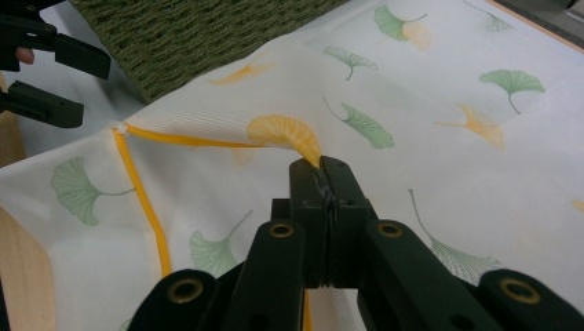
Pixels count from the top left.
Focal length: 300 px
distance from camera to the surface at (x=79, y=218)? Roughly is fine. Tell me briefly. -> It's roughly 25 cm from the lens.
distance from camera to the surface at (x=284, y=211)? Roughly is fine. Tell me briefly. -> It's roughly 9 cm from the lens.
distance from camera to the surface at (x=405, y=235)? Roughly is fine. Tell me briefly. -> It's roughly 7 cm from the lens.
distance from camera to the surface at (x=368, y=273)? Roughly is fine. Tell me briefly. -> It's roughly 8 cm from the lens.
distance from camera to the surface at (x=495, y=286)? Roughly is fine. Tell me briefly. -> It's roughly 6 cm from the lens.
distance from camera to the surface at (x=22, y=253)? Roughly is fine. Tell me briefly. -> It's roughly 24 cm from the lens.
